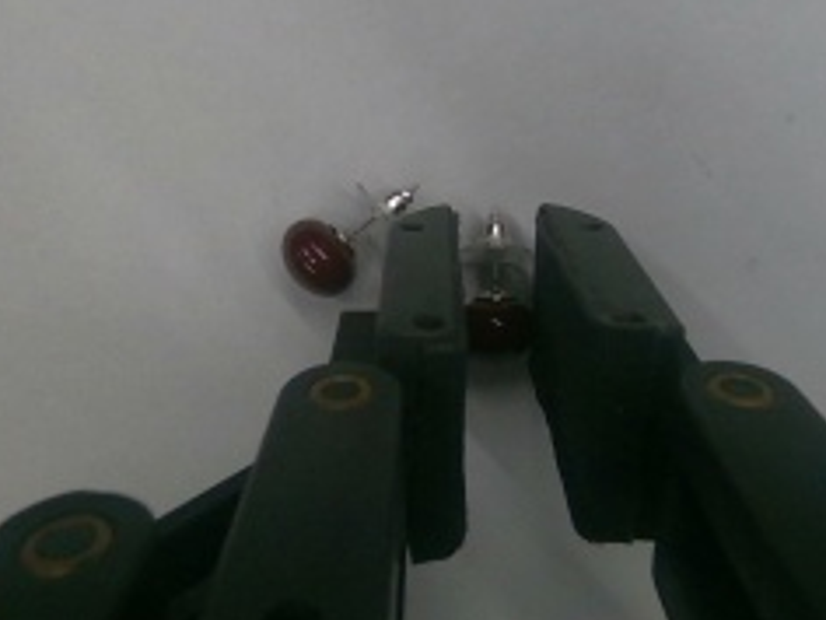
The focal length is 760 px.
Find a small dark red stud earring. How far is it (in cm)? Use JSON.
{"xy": [498, 313], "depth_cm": 9.2}
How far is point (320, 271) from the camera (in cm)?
10.7
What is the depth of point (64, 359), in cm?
10.9
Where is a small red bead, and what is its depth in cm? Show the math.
Location: (316, 250)
Opposite edges: (289, 228), (346, 285)
Size in pixels = sqrt((346 - 289)^2 + (285 - 228)^2) = 81 px
Real size: about 1.1 cm
Distance = focal length * real size / size in pixels = 760 * 1.1 / 81 = 10.3 cm
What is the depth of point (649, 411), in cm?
7.3
